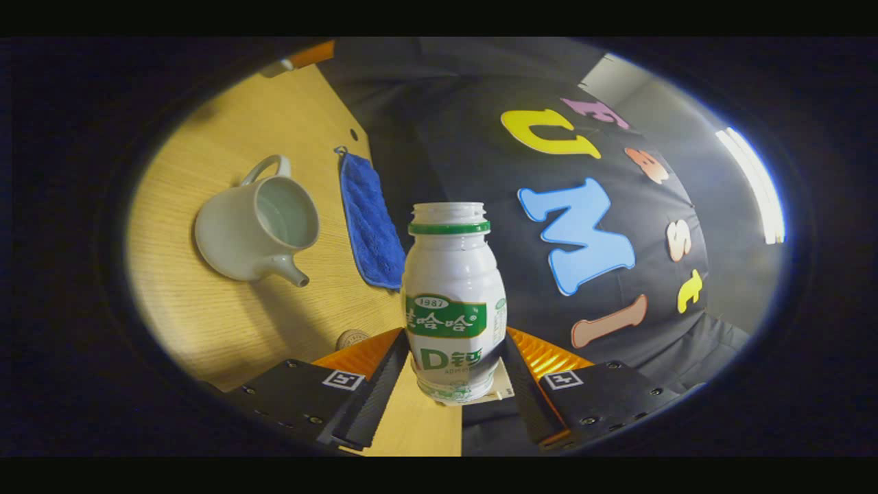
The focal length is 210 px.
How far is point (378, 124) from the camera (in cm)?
53.6
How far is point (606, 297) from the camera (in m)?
0.469
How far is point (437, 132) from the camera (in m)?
0.503
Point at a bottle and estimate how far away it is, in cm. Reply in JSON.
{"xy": [453, 282], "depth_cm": 9.6}
